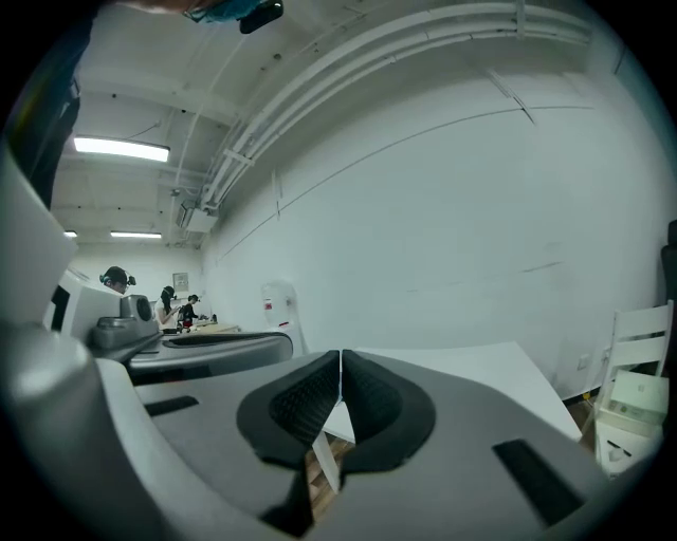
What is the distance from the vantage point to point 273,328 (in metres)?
1.486

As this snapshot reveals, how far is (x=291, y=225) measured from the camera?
162.4 centimetres

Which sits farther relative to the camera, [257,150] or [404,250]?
[257,150]

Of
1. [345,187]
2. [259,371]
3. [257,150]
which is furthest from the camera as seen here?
[257,150]

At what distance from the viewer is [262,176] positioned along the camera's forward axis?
1.959 meters

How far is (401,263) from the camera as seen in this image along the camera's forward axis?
1028mm

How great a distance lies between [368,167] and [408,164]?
1.037ft

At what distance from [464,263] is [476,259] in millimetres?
75

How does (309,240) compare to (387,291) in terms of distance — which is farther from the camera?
(309,240)

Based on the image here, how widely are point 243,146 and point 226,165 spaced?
294 millimetres

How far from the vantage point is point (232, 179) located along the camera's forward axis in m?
1.681

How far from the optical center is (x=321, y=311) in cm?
143.2

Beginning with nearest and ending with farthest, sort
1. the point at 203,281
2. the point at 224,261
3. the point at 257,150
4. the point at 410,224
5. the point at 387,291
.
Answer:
the point at 410,224
the point at 387,291
the point at 257,150
the point at 224,261
the point at 203,281

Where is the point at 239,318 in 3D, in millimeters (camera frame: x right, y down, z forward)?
(-1771, 844, 2493)

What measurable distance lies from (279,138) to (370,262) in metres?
2.175

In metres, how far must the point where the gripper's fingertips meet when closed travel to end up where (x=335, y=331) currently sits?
1.323

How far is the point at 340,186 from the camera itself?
1274mm

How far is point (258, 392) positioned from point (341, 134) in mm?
1796

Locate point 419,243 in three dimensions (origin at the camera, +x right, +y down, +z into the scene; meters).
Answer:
(0.512, -0.176, 0.958)

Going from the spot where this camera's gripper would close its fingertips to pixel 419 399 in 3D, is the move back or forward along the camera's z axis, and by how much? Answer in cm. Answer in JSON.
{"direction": "back", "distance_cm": 6.0}

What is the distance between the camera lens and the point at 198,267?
4.061 m

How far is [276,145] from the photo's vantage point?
5.933 ft

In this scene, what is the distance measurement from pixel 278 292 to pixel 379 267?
1.027 meters

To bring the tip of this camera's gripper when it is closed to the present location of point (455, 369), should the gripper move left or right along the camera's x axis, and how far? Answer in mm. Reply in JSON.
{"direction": "right", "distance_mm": 487}

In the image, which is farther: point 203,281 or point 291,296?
point 203,281

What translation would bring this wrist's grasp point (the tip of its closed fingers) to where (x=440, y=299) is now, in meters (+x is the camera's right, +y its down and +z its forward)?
(0.633, 0.125, 0.783)

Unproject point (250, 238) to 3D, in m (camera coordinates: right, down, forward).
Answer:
(-1.316, -0.480, 2.142)
